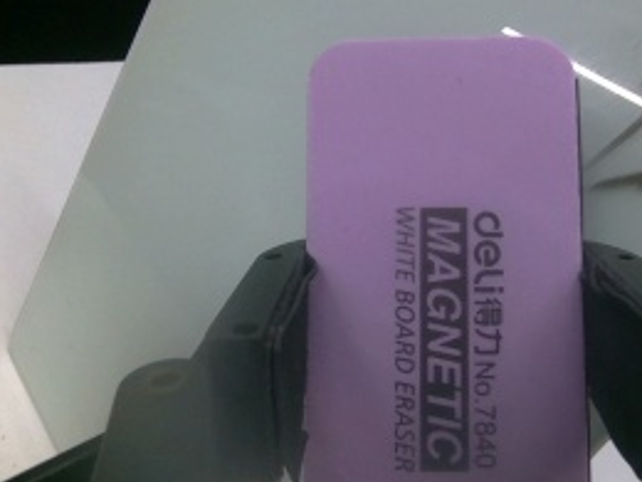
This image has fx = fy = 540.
the spot at pixel (366, 166) camera depth = 3.4 in.
Distance (the eraser at (445, 139), the spot at pixel (351, 292)) = 1.1 in.
est. distance the spot at pixel (309, 139) to the spot at pixel (366, 166) = 0.4 in.
dist the spot at pixel (413, 97) to the spot at pixel (369, 92) = 0.3 in.
